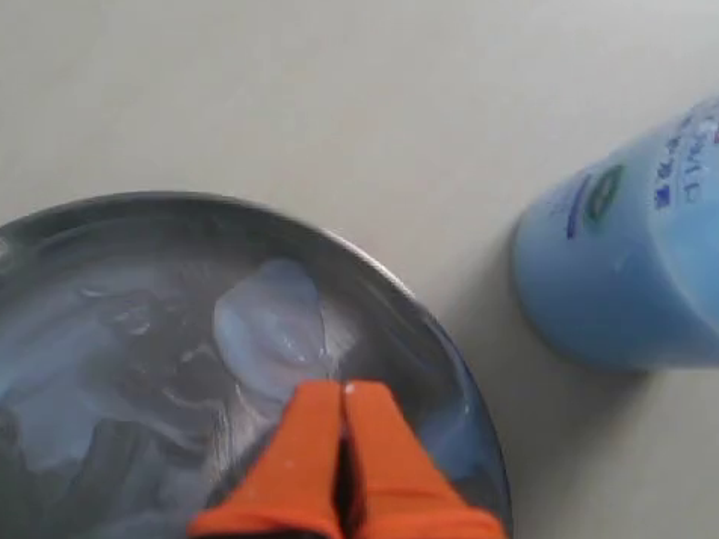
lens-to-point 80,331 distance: 28.9 cm
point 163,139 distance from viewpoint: 30.6 cm
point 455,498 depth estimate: 8.6 cm
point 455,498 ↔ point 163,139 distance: 25.2 cm
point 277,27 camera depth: 32.2 cm
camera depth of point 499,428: 31.3 cm
